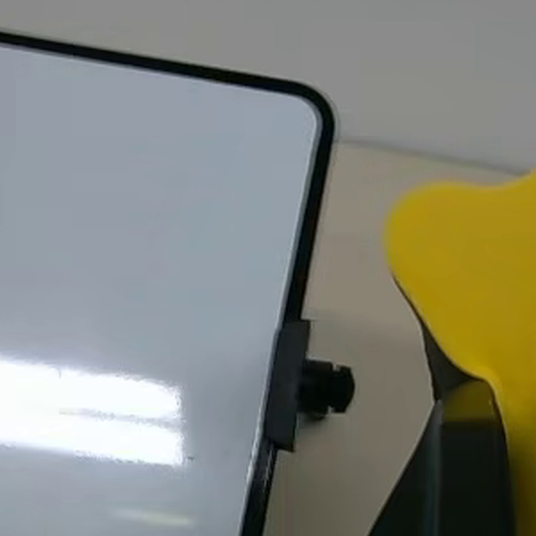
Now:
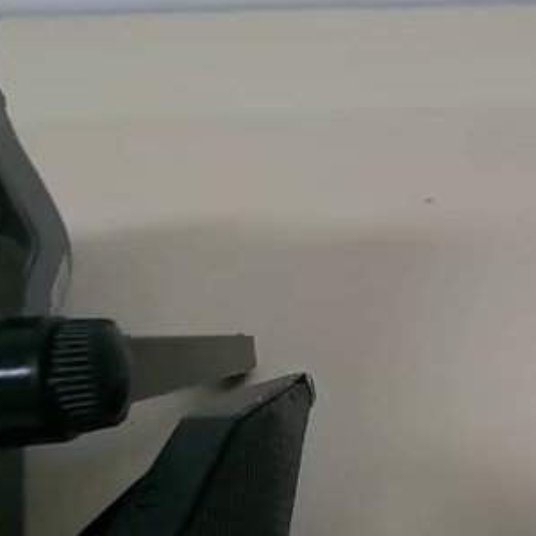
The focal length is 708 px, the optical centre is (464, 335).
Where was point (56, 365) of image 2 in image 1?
[334, 386]
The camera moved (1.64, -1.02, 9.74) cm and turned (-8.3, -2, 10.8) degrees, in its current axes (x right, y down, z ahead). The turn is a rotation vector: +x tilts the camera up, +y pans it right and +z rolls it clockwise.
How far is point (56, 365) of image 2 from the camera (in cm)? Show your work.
Match in image 1: (334, 386)
Lens distortion: small
With the camera's turn undone = (334, 386) rotated by (8.3, 2, -10.8) degrees = (362, 305)
Shift in x = 362 − 56 = 306 px
Pixels from centre = 362 − 464 = -102 px
Depth = (focal length × move right − pixels from centre × move ahead) / shift = (708 × 1.64 − (-102) × 9.74) / 306 = (1161.12 − (-993.48)) / 306 = 2154.6 / 306 = 7.0 cm
